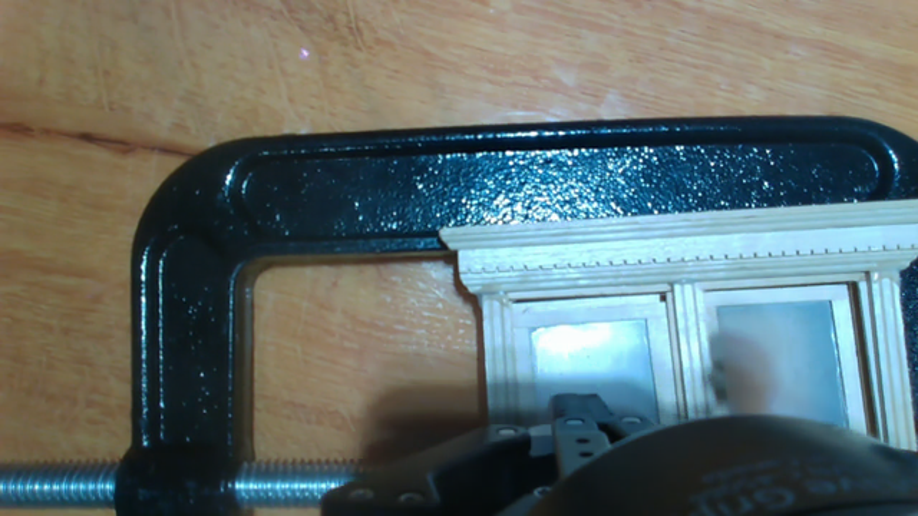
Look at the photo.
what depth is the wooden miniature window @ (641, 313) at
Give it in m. 0.222
